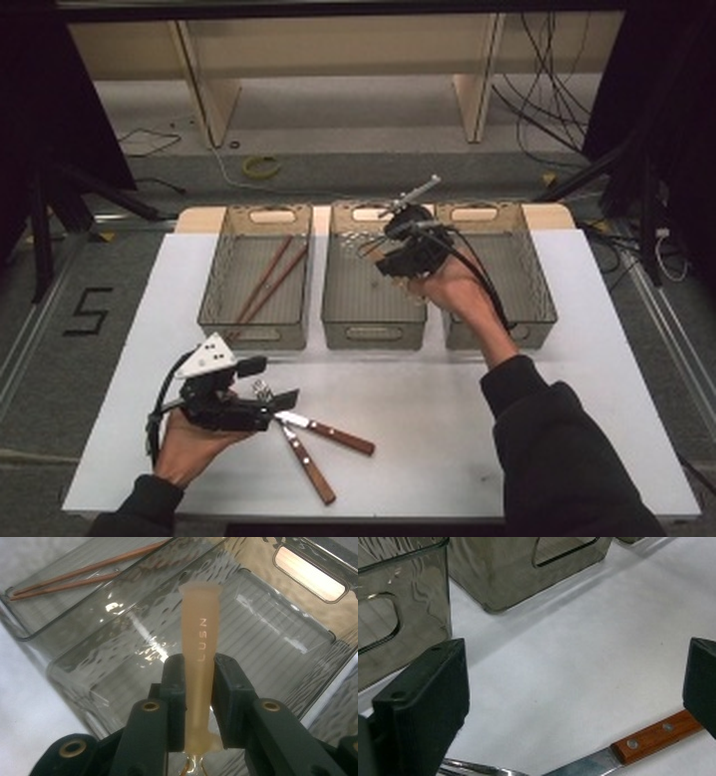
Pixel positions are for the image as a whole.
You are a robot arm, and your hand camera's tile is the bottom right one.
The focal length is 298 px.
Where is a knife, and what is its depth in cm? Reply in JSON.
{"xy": [645, 738], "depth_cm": 16.6}
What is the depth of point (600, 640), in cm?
22.8
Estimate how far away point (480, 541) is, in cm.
18.7
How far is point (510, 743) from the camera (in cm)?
16.2
